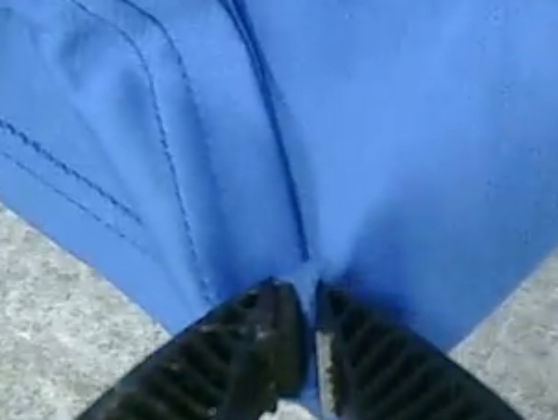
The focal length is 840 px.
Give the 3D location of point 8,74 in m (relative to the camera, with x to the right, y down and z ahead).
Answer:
(-0.048, -0.024, 0.157)

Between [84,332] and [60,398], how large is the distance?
2.2 centimetres

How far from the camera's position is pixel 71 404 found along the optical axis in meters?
0.213

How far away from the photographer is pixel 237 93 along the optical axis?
0.150 metres

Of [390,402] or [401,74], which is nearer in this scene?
[390,402]

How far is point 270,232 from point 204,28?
3.9 cm

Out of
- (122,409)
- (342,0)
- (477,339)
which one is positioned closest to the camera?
(122,409)

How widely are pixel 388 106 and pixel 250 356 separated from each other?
2.19 inches

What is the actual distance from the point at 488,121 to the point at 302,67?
0.035 metres

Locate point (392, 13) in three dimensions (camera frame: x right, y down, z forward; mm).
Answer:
(20, -34, 144)

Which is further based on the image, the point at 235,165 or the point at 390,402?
the point at 235,165

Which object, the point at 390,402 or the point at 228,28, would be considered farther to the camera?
the point at 228,28

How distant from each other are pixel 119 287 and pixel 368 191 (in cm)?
5.7

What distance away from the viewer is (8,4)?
0.493ft

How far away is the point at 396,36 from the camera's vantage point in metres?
0.145

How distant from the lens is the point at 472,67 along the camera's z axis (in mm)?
144

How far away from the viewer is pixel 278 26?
0.486 feet

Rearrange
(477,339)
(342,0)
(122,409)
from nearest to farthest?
(122,409)
(342,0)
(477,339)

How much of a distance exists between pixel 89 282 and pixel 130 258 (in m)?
0.030

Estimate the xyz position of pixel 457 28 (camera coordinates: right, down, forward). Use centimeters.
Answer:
(3.1, -3.1, 14.3)

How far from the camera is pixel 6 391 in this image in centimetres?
21.4

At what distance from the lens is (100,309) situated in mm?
199

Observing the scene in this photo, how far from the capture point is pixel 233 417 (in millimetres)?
106
